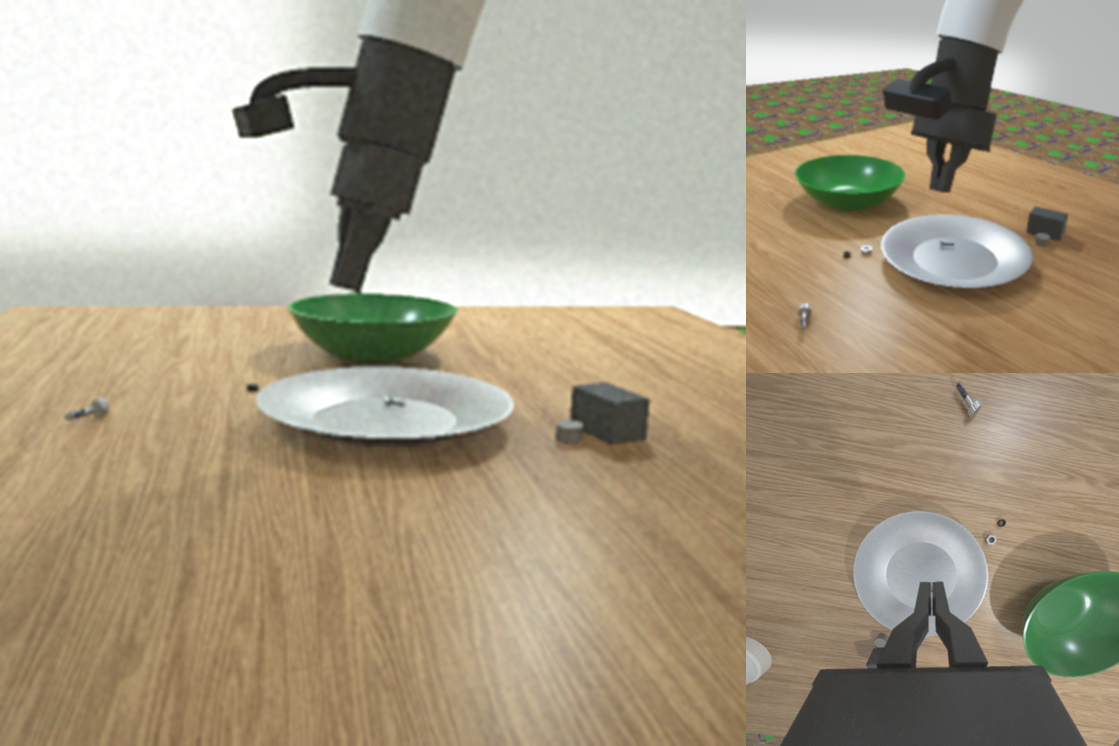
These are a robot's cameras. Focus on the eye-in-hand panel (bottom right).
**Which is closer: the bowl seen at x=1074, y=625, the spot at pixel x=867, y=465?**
The spot at pixel x=867, y=465.

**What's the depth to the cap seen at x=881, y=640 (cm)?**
23.6 centimeters.

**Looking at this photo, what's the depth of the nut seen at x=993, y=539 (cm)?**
20.1 centimeters.

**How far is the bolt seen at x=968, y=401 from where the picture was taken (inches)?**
6.1 inches.

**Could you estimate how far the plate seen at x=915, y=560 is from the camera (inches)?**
8.2 inches.

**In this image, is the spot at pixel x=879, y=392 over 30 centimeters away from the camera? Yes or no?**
No.

